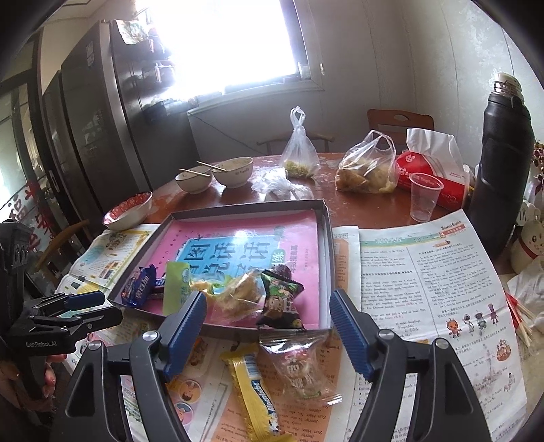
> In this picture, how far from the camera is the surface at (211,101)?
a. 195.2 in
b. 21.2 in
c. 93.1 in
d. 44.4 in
d. 44.4 in
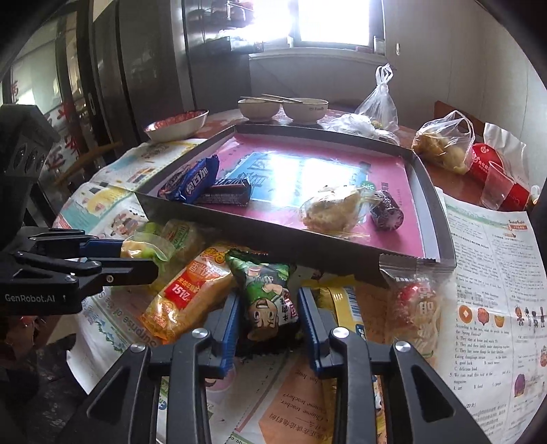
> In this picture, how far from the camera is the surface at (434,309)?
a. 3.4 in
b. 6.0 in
a. 3.4 in
